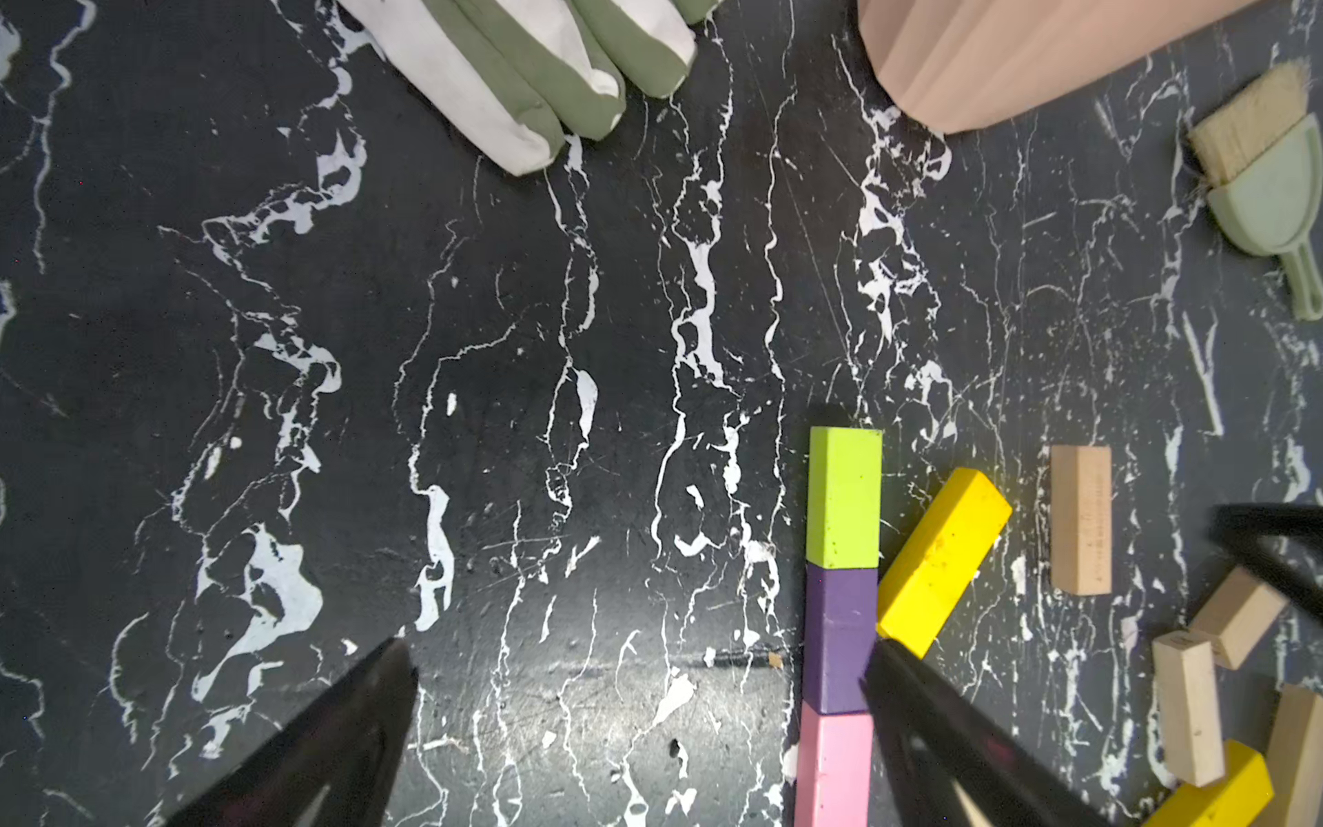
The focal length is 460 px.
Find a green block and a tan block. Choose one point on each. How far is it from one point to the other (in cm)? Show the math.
Green block: pixel (843, 449), depth ~ 21.4 cm
Tan block: pixel (1082, 463), depth ~ 25.3 cm
Difference across the image ~ 14.8 cm
Depth difference = 25.3 - 21.4 = 3.9 cm
Distance = sqrt(difference across the image**2 + depth difference**2) = sqrt(14.8**2 + 3.9**2) = 15.3 cm
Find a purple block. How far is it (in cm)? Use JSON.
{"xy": [843, 590], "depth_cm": 21.1}
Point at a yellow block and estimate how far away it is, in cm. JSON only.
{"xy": [925, 581], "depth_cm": 22.3}
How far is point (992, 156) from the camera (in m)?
0.261
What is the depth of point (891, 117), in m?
0.245
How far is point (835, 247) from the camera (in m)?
0.233
